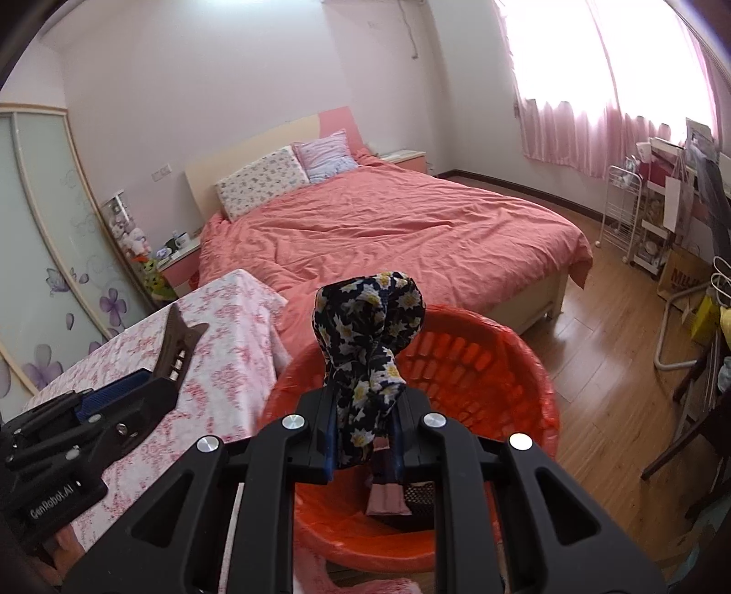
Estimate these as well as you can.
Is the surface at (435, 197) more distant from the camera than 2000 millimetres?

No.

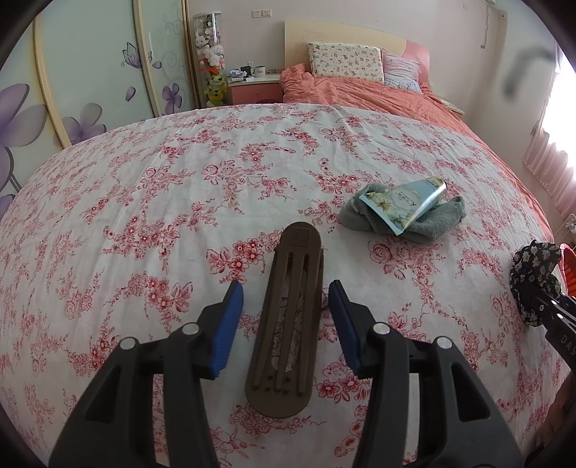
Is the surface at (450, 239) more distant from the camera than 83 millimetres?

Yes.

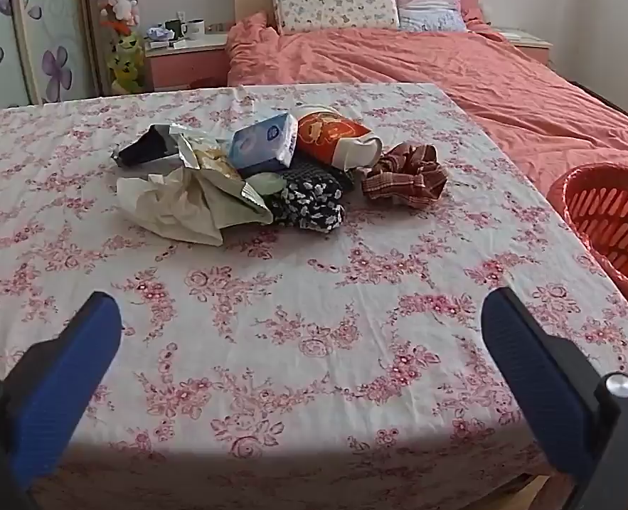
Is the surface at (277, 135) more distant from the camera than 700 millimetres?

No.

